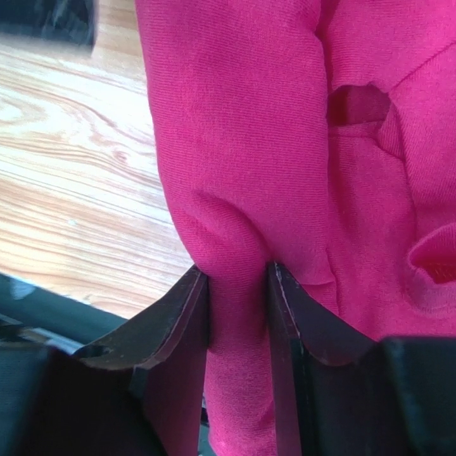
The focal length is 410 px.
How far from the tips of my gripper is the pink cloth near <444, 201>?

The pink cloth near <444, 201> is 2.9in away.

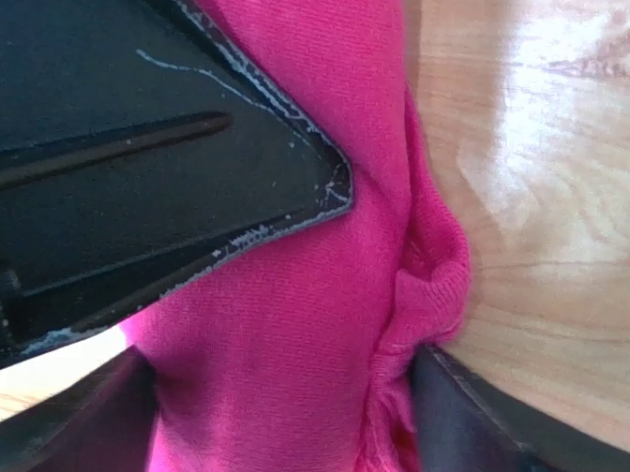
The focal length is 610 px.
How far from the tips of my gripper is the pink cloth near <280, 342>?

The pink cloth near <280, 342> is 0.8in away.

